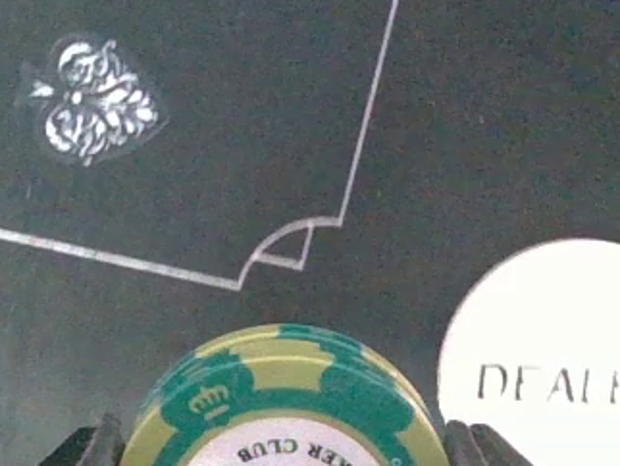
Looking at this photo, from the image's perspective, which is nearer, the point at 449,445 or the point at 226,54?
the point at 449,445

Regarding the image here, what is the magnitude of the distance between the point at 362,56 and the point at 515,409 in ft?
0.213

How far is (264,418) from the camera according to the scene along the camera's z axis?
8.2 cm

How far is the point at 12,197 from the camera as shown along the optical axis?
0.117 meters

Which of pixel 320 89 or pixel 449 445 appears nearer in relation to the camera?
pixel 449 445

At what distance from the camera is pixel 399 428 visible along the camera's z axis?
0.083m

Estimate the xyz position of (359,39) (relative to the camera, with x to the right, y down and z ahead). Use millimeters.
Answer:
(8, -31, 120)

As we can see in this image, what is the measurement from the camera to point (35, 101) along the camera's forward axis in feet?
0.378

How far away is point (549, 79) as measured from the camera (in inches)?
4.95

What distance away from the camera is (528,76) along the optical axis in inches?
4.92

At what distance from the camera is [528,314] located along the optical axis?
130mm

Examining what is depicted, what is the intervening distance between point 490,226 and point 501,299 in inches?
0.49

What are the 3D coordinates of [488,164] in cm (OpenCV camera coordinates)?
(2.9, -1.1, 12.7)

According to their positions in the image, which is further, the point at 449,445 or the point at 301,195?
the point at 301,195

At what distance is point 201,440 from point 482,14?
0.265ft

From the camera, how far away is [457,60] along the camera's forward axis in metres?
0.123
